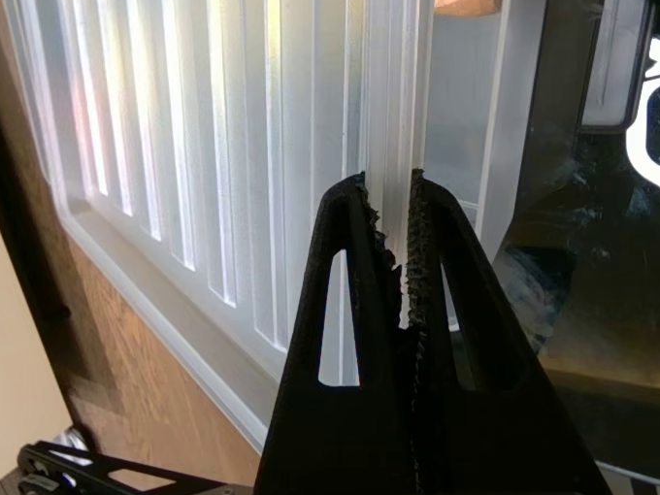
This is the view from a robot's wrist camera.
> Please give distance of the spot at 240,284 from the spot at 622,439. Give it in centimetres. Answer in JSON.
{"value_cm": 21.7}
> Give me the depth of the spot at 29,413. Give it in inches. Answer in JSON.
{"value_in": 52.9}
